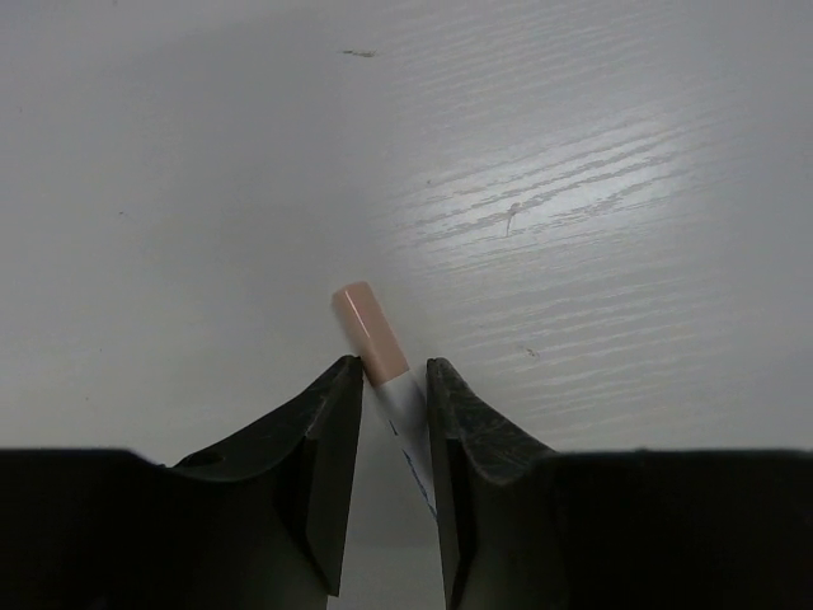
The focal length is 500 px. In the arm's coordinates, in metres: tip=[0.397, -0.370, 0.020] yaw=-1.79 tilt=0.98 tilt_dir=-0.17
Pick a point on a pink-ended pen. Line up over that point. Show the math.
Pink-ended pen: at (402, 400)
Spot straight below the gripper: (390, 366)
Gap right in the picture: about 0.004 m
Gap up in the picture: about -0.009 m
Picture right, in the arm's axes = (cos(yaw), sin(yaw)) = (cos(-1.79), sin(-1.79)) = (-0.217, -0.976)
Picture up, in the arm's axes = (-sin(yaw), cos(yaw)) = (0.976, -0.217)
Move = gap right * picture right + gap up * picture up = 0.004 * (-0.217, -0.976) + (-0.009) * (0.976, -0.217) = (-0.010, -0.002) m
Goal = tip + move = (0.397, -0.370) + (-0.010, -0.002) = (0.387, -0.372) m
Distance to move = sqrt((-0.010)^2 + (-0.002)^2) = 0.010 m
Lined up already (within 0.02 m)? 0.010 < 0.02, so yes
